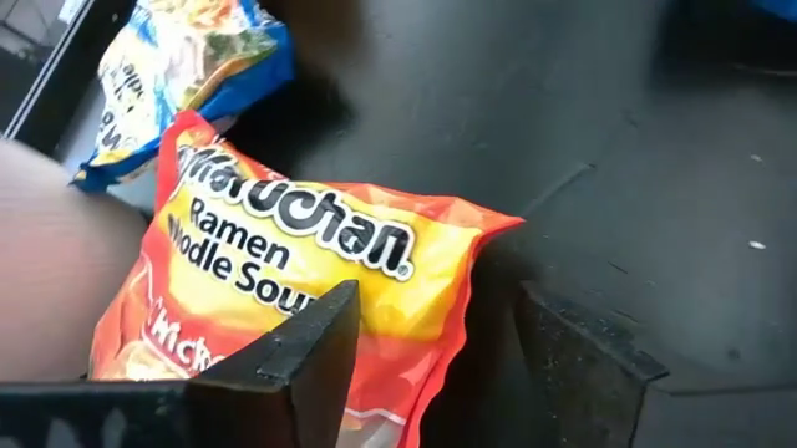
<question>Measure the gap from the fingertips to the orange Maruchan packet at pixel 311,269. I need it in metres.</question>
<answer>0.035 m</answer>
